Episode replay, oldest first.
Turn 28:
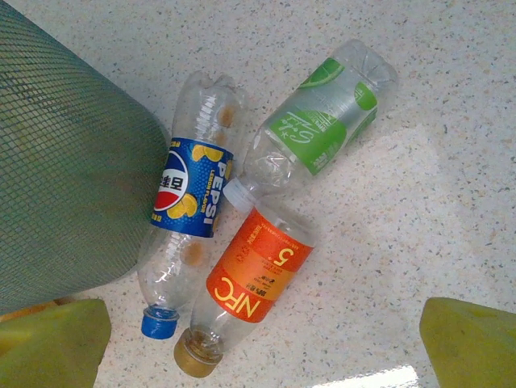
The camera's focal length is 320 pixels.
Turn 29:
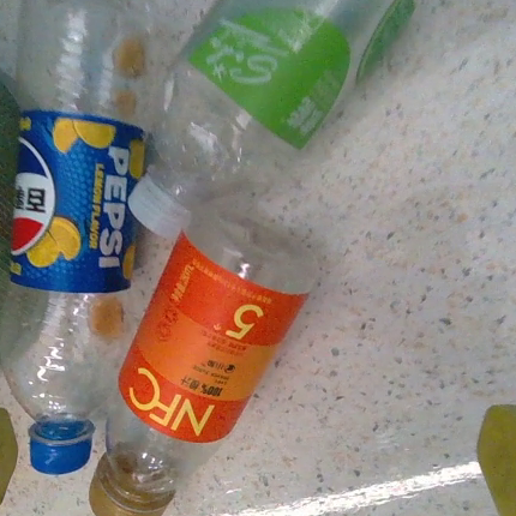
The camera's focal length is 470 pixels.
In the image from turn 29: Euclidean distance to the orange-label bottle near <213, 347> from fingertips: 8.2 cm
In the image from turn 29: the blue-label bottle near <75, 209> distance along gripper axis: 12.0 cm
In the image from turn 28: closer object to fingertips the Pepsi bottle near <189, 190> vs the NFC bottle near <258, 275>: the NFC bottle
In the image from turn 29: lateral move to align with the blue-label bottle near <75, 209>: 7.2 cm to the left
